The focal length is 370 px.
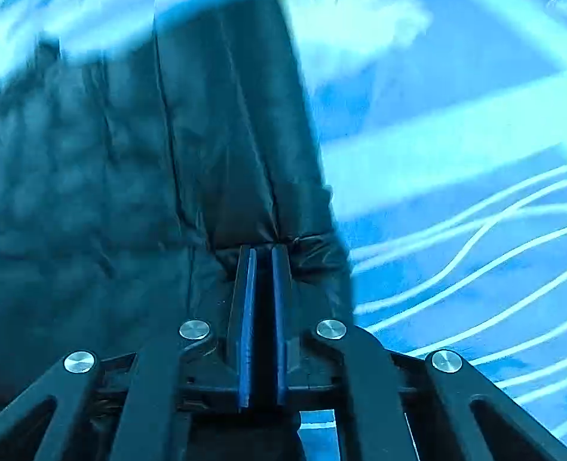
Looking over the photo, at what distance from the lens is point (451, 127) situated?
0.15 metres

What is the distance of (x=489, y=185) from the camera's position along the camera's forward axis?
13.6 cm

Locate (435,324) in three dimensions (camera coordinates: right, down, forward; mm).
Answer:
(53, 34, 118)

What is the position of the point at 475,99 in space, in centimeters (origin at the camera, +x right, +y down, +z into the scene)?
(9.7, -6.1, 15.7)

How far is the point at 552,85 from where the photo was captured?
0.15 m

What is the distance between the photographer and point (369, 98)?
0.17 metres

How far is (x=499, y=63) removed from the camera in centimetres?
16.3

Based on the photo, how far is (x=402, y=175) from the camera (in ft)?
0.49

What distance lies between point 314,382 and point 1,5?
3.907 ft

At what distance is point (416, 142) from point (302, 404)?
4.95 inches

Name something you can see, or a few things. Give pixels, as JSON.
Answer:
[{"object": "sleeve", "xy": [245, 118]}]

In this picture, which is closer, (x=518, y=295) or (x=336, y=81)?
(x=518, y=295)

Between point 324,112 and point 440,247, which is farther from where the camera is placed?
point 324,112

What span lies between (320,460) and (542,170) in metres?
0.14

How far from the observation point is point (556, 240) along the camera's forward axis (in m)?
0.12

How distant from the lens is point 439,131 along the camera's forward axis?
0.15 meters

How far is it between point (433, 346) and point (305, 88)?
0.466 feet

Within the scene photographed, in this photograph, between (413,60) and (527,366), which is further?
(413,60)
